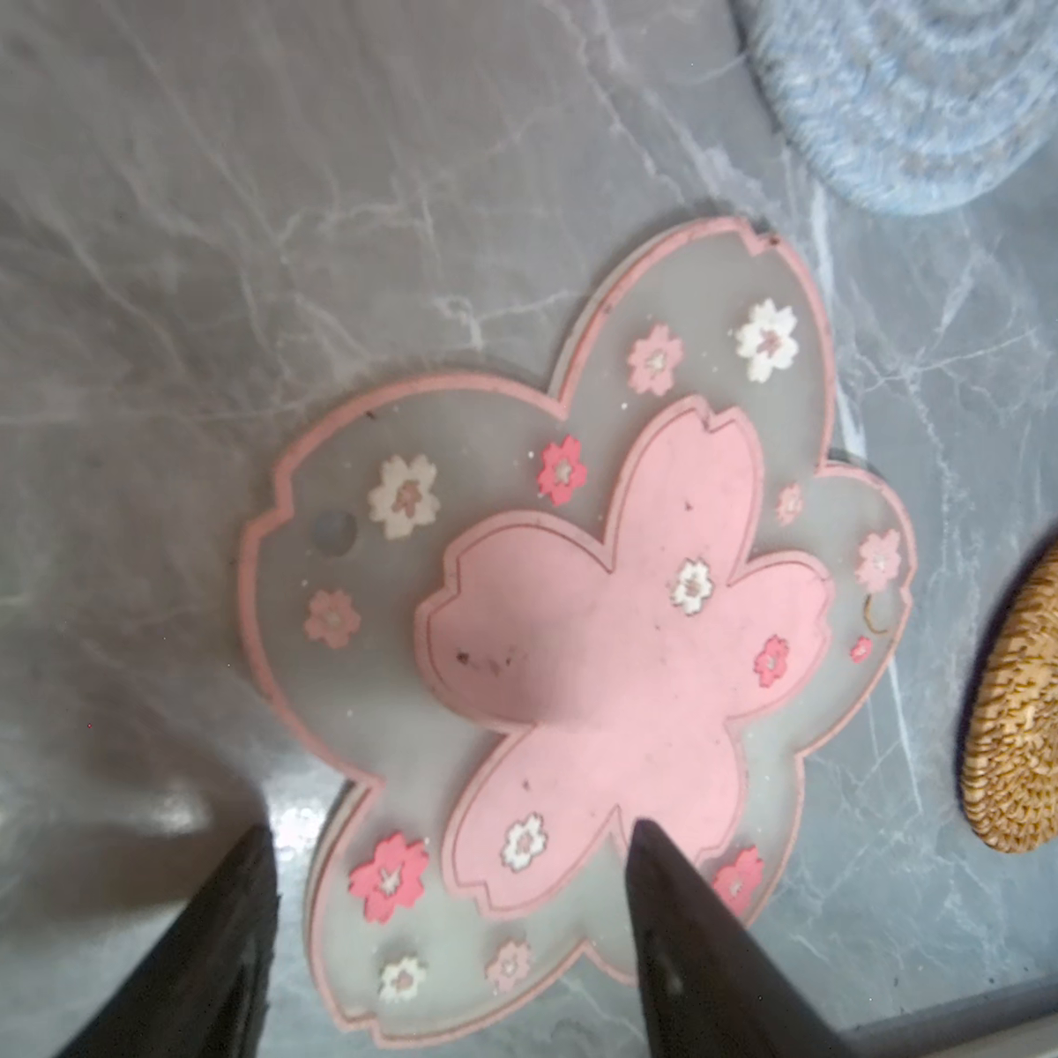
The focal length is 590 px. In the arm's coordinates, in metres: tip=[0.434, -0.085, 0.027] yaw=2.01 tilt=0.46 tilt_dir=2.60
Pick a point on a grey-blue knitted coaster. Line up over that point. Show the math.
Grey-blue knitted coaster: pixel (918, 93)
Where the gripper would land: (420, 807)
Offset right in the image ≈ 0.096 m
Offset up in the image ≈ 0.119 m
Image right, in the arm's axes = (cos(yaw), sin(yaw)) = (cos(2.01), sin(2.01)) = (-0.425, 0.905)
Image up, in the arm's axes = (-sin(yaw), cos(yaw)) = (-0.905, -0.425)
Move = offset right × image right + offset up × image up = 0.096 × (-0.425, 0.905) + 0.119 × (-0.905, -0.425) = (-0.148, 0.036) m
Target = tip + move = (0.434, -0.085) + (-0.148, 0.036) = (0.286, -0.049) m
Distance to move = √((-0.148)² + 0.036²) = 0.152 m
Lined up already (within 0.02 m)? 0.152 ≥ 0.02, so no
